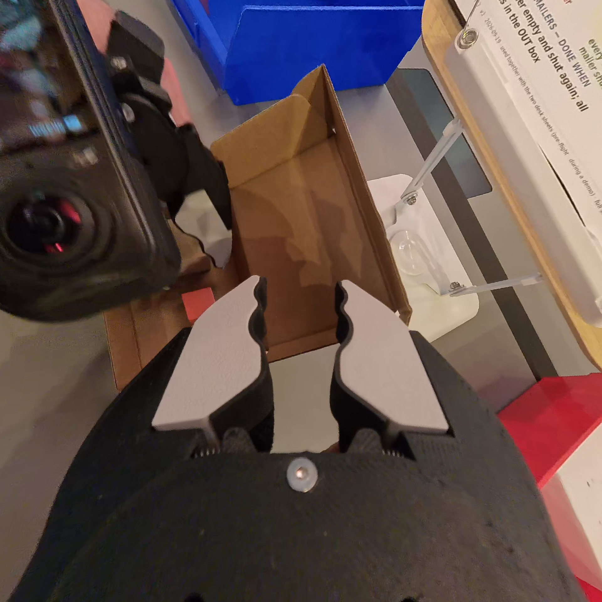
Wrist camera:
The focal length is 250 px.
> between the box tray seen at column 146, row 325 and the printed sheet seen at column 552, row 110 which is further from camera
My answer is the box tray.
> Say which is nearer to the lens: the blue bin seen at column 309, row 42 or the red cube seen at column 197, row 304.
It's the red cube.
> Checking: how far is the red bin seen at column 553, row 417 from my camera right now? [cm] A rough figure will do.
Maybe 26 centimetres.
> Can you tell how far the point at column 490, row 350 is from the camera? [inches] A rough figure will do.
Somewhere near 14 inches.
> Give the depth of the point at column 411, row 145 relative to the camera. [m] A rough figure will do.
0.40 metres from the camera.
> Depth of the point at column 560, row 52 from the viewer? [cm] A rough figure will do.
Roughly 16 centimetres from the viewpoint.
